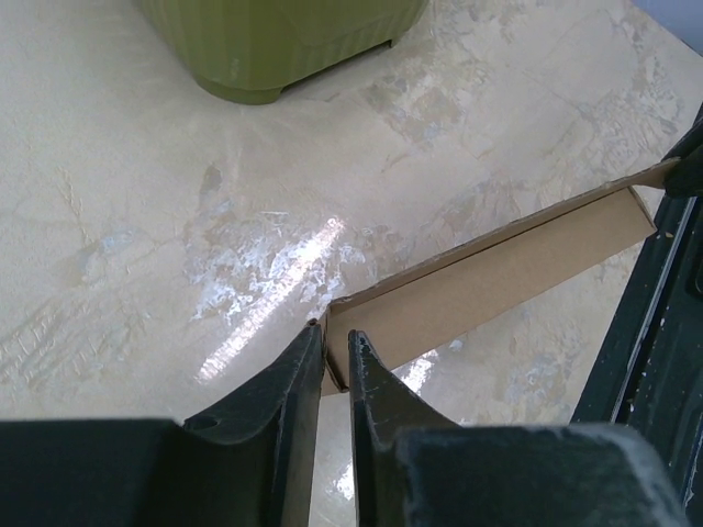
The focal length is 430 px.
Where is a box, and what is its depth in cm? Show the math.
Pixel: (413, 312)
Edge pixels: (482, 236), (513, 306)
Size in pixels = sqrt((513 - 482)^2 + (306 - 236)^2) = 77 px
Physical size: about 3.6 cm
Distance from the camera = focal length * physical size / size in pixels = 430 * 3.6 / 77 = 20.1 cm
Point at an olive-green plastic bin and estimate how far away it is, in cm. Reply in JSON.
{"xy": [245, 48], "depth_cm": 28.1}
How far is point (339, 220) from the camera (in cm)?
33.5
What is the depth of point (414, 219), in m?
0.352
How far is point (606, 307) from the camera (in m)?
0.372
